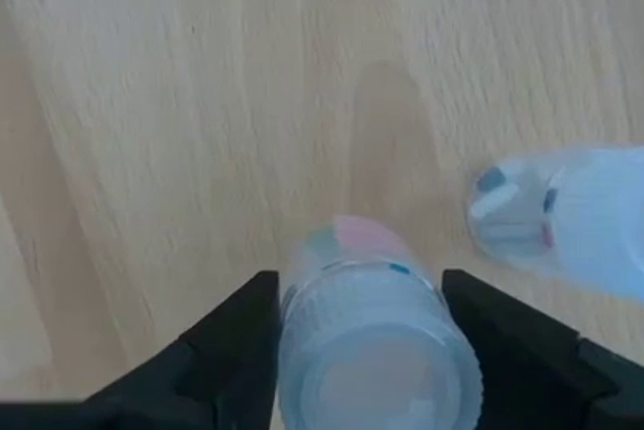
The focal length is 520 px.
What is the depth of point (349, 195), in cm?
15.2
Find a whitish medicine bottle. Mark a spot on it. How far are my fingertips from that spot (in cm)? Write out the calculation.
Where the fingertips would meet: pixel (351, 304), depth ≈ 10.9 cm
Whitish medicine bottle: pixel (365, 355), depth ≈ 7.8 cm
Forward = object depth - fingertip depth = 7.8 - 10.9 = -3.1 cm
Right of the fingertips ≈ -0.1 cm
Down from the fingertips ≈ 0.3 cm
Straight-line distance = sqrt(forward^2 + right^2 + down^2) = sqrt((-3.1)^2 + (-0.1)^2 + 0.3^2) = 3.1 cm
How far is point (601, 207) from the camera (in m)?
0.109
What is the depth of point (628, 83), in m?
0.160
